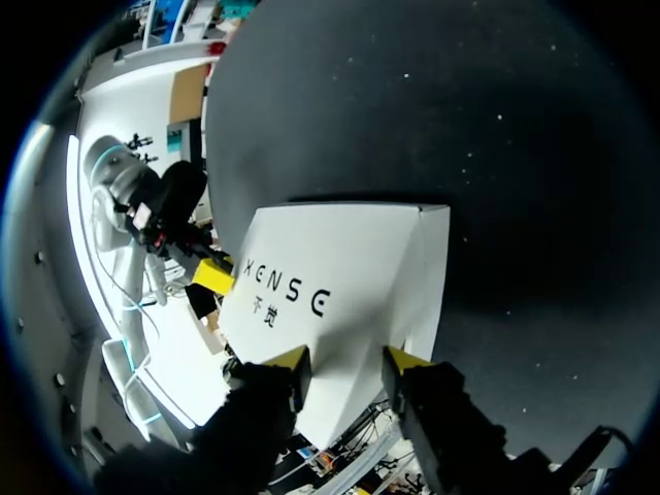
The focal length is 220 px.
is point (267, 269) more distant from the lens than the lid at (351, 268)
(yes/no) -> yes
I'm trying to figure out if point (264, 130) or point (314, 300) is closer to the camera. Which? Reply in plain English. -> Of the two, point (264, 130) and point (314, 300), the one nearest the camera is point (314, 300).
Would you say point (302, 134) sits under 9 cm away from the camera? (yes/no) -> no
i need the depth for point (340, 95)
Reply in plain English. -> The camera is separated from point (340, 95) by 14.7 cm.
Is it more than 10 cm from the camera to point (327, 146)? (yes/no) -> yes
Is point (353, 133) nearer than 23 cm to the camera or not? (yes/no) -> yes
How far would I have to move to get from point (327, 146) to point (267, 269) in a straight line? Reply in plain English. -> The distance from point (327, 146) to point (267, 269) is 12.7 cm.
